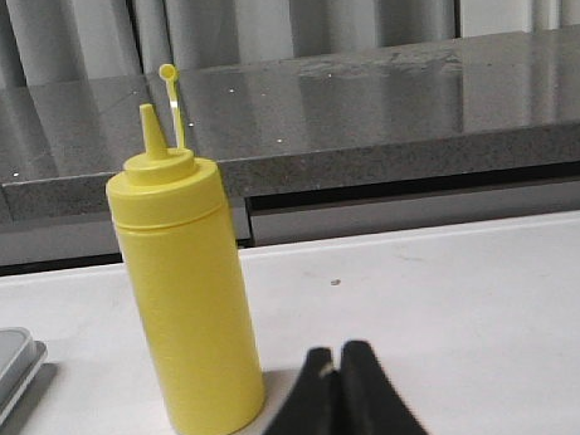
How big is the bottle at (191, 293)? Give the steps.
True size ≈ 19.8 cm
Edge pixels: (141, 106), (229, 433)
Size in pixels = √((229 - 141)² + (433 - 106)²) = 339 px
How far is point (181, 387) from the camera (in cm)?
36.1
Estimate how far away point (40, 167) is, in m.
0.63
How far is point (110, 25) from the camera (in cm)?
110.5
